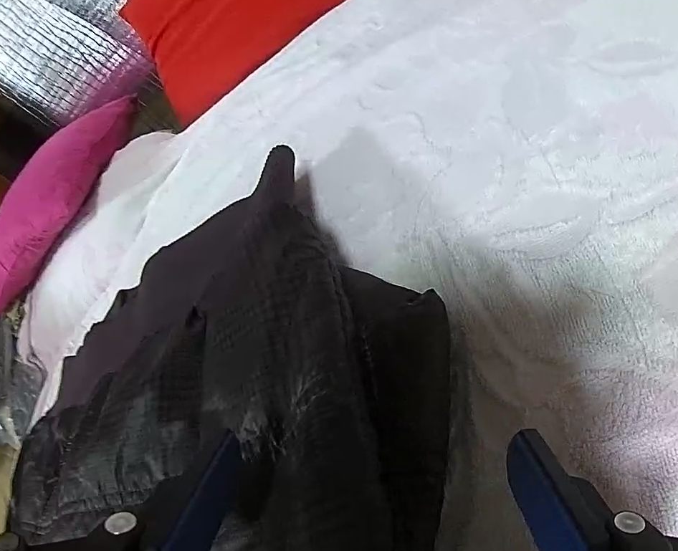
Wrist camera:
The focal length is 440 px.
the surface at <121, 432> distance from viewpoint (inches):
6.9
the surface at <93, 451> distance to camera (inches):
7.0
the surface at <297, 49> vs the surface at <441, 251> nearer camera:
surface at <441, 251>
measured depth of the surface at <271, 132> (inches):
15.0
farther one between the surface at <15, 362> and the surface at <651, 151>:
surface at <15, 362>
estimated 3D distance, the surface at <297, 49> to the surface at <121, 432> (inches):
19.0
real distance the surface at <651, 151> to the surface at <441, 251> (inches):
4.2
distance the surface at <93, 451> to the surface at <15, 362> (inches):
30.3
